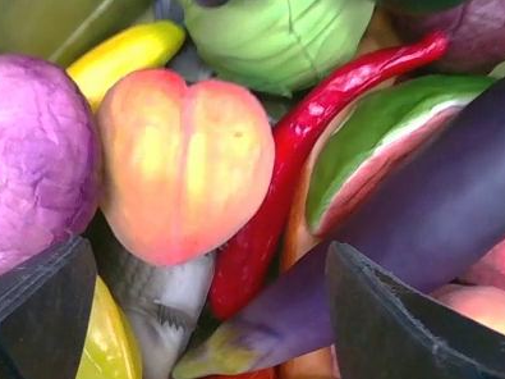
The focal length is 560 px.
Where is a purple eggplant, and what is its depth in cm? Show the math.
Location: (457, 183)
Endpoints: (371, 195), (446, 282)
Apparent size = sqrt((446 - 371)^2 + (282 - 195)^2) = 115 px
Physical size: about 4.3 cm
Distance from the camera = focal length * physical size / apparent size = 560 * 4.3 / 115 = 20.9 cm
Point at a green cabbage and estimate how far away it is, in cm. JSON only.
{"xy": [275, 10], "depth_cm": 21.5}
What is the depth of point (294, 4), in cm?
21.4
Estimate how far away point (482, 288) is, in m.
0.207
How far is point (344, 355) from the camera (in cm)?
12.4
